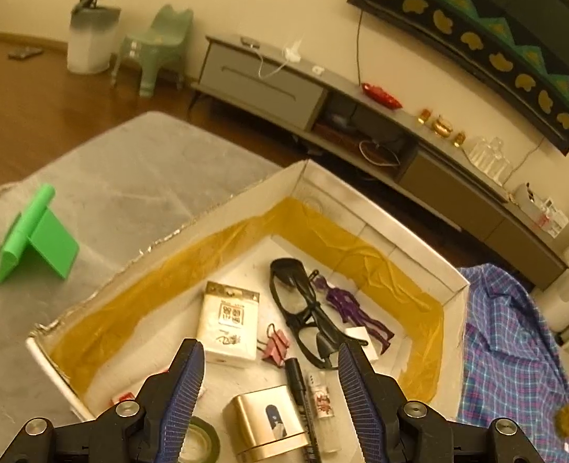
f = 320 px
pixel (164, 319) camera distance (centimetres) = 27
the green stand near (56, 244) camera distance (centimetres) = 26
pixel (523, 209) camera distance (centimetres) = 150
